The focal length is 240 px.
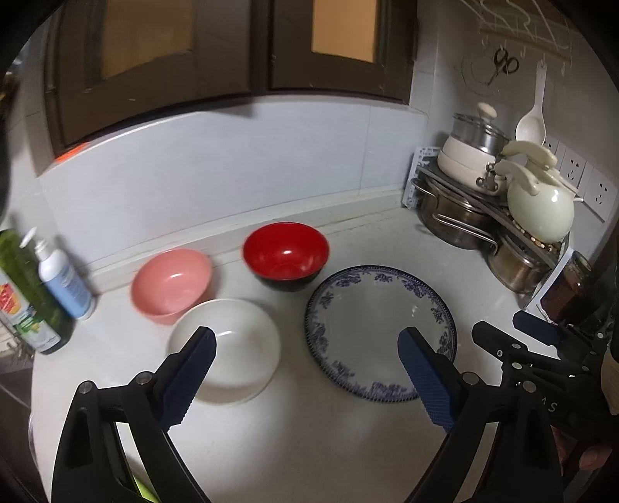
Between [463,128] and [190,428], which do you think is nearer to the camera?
[190,428]

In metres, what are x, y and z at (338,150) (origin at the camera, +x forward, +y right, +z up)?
(0.393, 0.056, 0.203)

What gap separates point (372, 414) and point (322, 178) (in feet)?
1.257

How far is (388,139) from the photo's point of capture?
0.421 meters

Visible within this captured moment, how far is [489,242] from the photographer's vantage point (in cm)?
41.6

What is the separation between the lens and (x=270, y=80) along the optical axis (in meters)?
0.307

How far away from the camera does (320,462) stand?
0.180 metres

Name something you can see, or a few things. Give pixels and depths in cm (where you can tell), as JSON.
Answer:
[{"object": "white-blue pump bottle", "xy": [64, 279]}, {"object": "white bowl", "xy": [226, 350], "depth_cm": 27.2}, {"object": "pink bowl", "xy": [172, 284], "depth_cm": 32.3}, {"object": "green bottle", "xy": [23, 294]}, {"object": "cream pot", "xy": [468, 155], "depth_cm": 35.0}, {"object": "blue-patterned white plate", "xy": [381, 333], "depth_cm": 30.0}]

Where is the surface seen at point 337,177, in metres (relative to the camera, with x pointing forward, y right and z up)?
(0.432, 0.058, 0.164)

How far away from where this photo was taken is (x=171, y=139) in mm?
254

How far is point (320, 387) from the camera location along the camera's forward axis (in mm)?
246

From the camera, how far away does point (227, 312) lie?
0.267m

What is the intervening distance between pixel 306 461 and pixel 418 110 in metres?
0.665

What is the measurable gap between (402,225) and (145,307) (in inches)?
20.12

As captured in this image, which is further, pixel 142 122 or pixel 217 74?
pixel 142 122

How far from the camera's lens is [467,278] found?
1.259 ft

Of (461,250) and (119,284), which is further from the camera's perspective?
(461,250)

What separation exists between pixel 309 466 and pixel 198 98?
434mm
